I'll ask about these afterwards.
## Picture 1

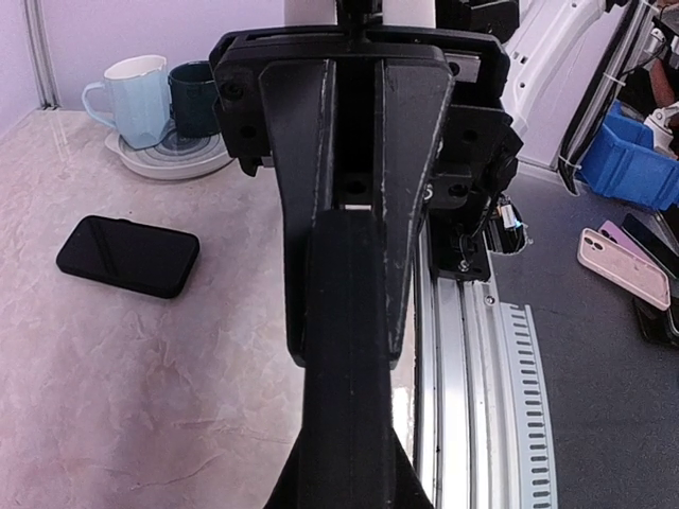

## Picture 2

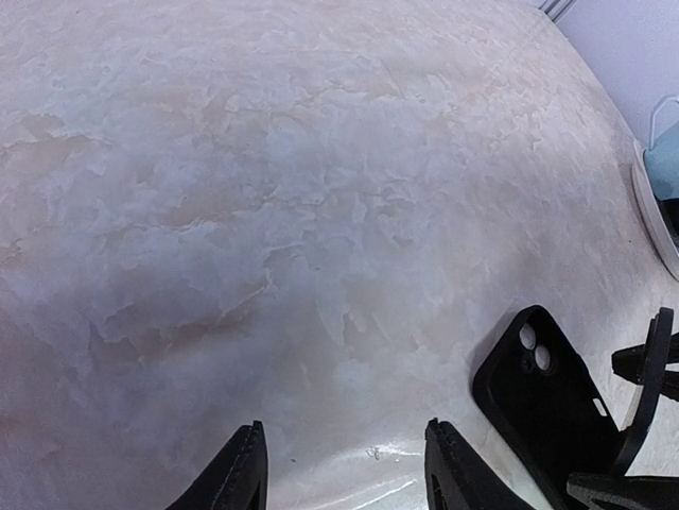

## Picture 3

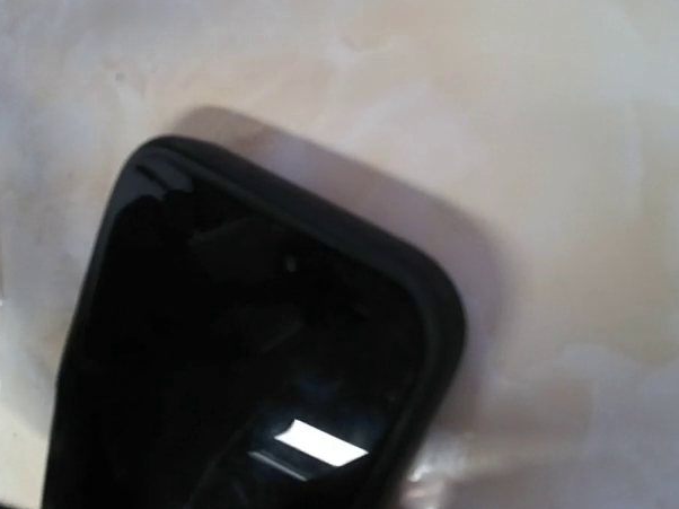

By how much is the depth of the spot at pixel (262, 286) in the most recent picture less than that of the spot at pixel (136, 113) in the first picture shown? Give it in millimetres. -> 297 mm
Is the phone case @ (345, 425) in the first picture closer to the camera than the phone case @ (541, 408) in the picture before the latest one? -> Yes
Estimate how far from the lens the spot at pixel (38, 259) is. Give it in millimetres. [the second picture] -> 126 mm
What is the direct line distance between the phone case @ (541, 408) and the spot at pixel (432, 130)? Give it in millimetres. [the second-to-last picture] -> 187 mm
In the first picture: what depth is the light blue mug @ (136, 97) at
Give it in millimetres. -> 377 mm
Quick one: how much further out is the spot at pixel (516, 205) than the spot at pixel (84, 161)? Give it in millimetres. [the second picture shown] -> 91 mm
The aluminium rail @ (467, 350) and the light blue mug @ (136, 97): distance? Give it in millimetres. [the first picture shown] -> 459 mm
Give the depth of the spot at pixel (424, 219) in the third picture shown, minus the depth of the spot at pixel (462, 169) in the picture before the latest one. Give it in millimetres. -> -136 mm
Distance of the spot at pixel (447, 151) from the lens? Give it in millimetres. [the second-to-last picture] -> 231 mm
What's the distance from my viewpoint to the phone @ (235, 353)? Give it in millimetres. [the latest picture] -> 99 mm
